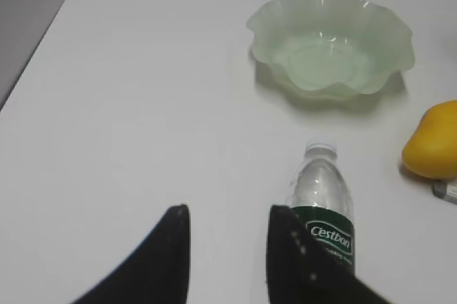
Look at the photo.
Left or right of the claw is the mango?
Right, judging by the image.

Does the TCP fall short of the mango after 38cm along its heading? (Y/N)
N.

How far are the fingers' ends from the bottle in centimeters?
About 25.1cm.

